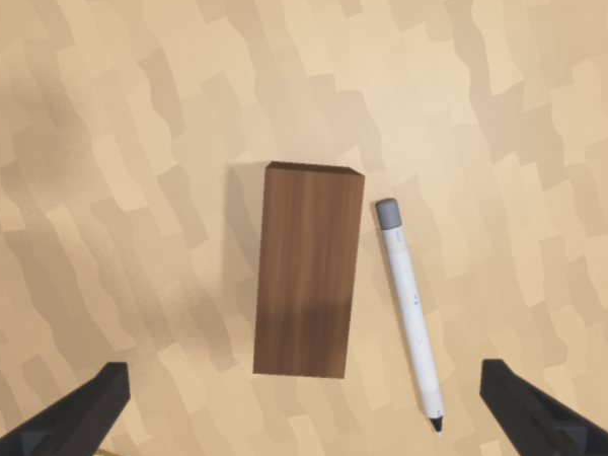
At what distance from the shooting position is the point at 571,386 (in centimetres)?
25.6

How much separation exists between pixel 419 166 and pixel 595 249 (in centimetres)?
10.4

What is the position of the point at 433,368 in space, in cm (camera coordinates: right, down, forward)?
(6.8, 7.4, 24.2)

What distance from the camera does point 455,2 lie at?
21.7 cm

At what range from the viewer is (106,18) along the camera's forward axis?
0.215 m

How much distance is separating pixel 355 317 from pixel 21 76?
20.0 cm

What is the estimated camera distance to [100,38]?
8.54 inches

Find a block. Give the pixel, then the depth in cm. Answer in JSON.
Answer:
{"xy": [307, 269], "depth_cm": 18.4}

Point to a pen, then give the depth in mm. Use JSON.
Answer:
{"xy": [410, 310], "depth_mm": 234}

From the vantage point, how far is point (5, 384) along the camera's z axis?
24.9cm

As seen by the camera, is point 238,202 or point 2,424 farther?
point 2,424

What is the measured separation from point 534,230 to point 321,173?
130mm

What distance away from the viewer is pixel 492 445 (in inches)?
10.34

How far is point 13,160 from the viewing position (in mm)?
227

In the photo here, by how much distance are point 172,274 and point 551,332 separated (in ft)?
0.671

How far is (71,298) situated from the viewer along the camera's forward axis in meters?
0.241

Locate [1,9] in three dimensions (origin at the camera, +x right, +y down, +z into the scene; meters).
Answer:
(-0.138, -0.099, 0.214)

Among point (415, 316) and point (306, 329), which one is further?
point (415, 316)
